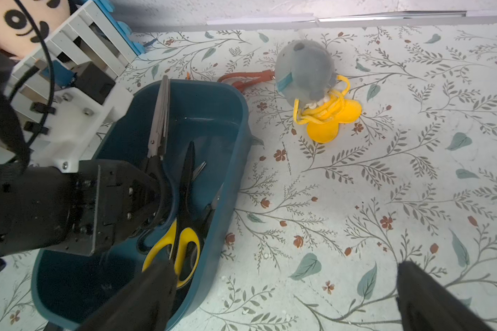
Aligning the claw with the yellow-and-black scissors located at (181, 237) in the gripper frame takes 0.116 m to the left and 0.120 m down.
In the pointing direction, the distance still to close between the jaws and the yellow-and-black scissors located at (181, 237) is 0.129 m.
